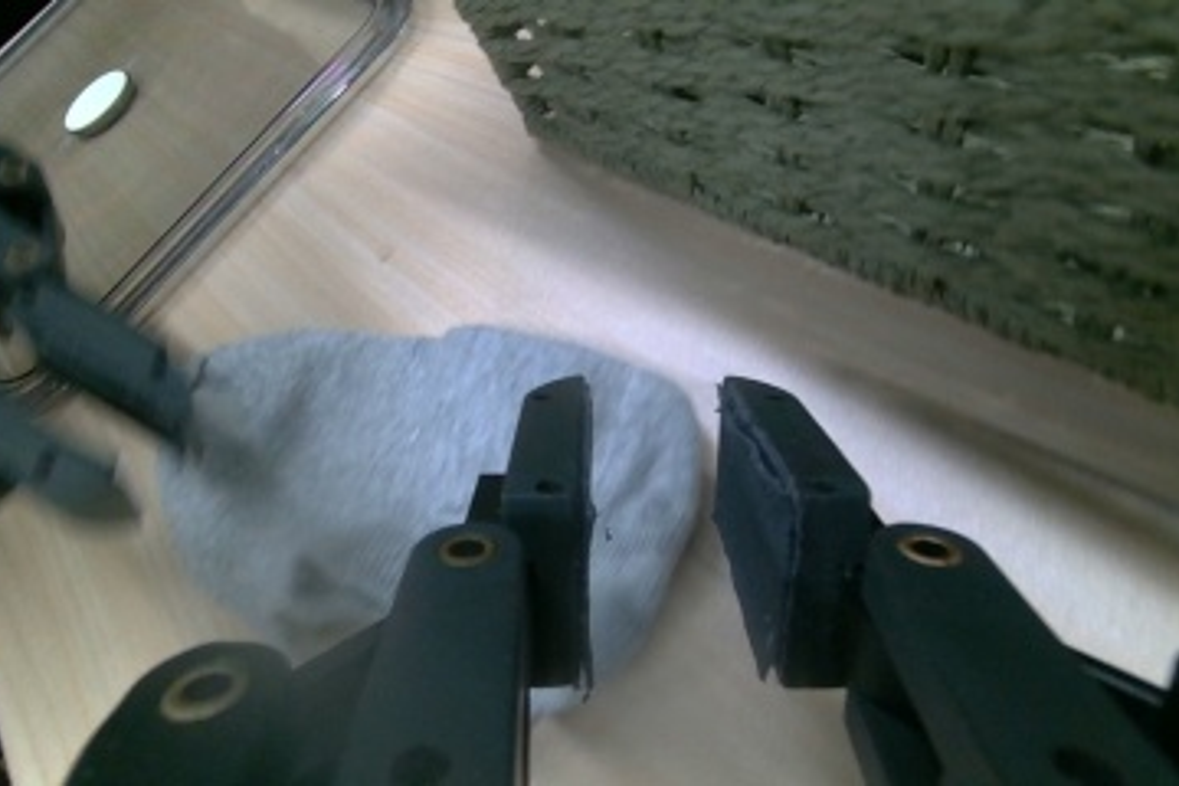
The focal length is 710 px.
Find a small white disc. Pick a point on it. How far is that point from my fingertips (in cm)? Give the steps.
Where the fingertips would meet: at (647, 431), depth ≈ 11.2 cm
Small white disc: at (99, 99), depth ≈ 31.2 cm
Ahead = object depth − fingertip depth = 31.2 − 11.2 = 20.0 cm
Right of the fingertips ≈ -22.6 cm
Down from the fingertips ≈ -13.5 cm
Distance = √(ahead² + right² + down²) = √(20.0² + (-22.6)² + (-13.5)²) = 33.1 cm
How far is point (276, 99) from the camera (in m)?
0.261
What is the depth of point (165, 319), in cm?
22.6
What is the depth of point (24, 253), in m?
0.136
